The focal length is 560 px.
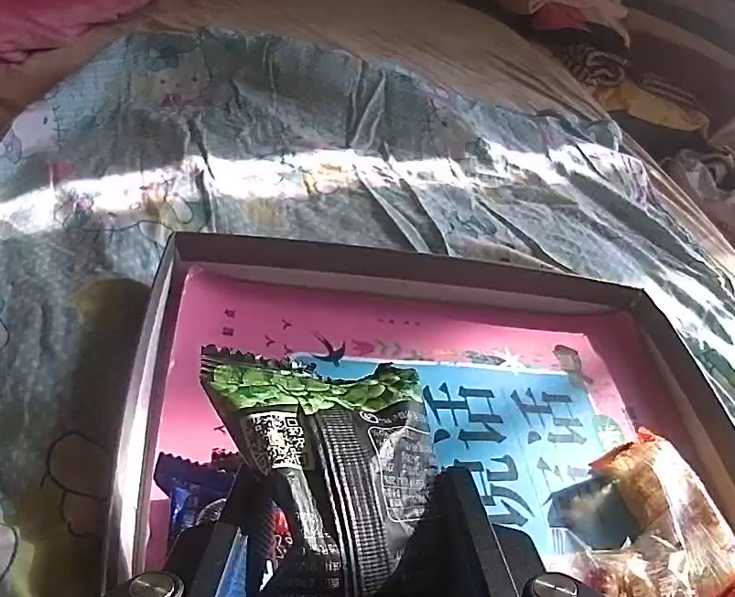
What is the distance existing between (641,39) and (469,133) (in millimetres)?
1343

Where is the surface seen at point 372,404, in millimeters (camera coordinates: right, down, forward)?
(1, 22, 116)

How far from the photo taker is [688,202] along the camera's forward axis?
700 mm

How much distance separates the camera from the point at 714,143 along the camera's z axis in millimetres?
1453

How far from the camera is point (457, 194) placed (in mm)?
476

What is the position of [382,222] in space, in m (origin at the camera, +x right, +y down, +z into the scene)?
(0.010, -0.053, 0.396)

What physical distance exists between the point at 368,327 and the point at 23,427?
0.592ft

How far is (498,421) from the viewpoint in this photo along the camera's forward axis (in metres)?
0.269

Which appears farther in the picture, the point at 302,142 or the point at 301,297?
the point at 302,142

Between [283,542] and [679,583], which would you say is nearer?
[283,542]

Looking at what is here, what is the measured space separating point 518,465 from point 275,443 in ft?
0.587

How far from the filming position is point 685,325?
407mm

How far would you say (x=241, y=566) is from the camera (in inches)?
3.42

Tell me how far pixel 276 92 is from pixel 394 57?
0.350m

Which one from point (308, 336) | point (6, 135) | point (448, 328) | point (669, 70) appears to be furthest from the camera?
point (669, 70)

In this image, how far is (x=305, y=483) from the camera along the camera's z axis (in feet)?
0.321

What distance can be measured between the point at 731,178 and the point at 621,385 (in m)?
1.444

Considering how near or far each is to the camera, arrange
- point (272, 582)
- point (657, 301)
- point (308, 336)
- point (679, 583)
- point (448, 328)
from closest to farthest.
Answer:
1. point (272, 582)
2. point (679, 583)
3. point (308, 336)
4. point (448, 328)
5. point (657, 301)

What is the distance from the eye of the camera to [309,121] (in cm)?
50.8

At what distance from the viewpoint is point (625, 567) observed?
0.596 ft

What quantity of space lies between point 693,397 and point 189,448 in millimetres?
281

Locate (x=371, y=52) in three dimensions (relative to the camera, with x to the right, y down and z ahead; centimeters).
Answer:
(0.6, -37.9, 81.3)

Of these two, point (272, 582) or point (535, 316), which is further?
point (535, 316)
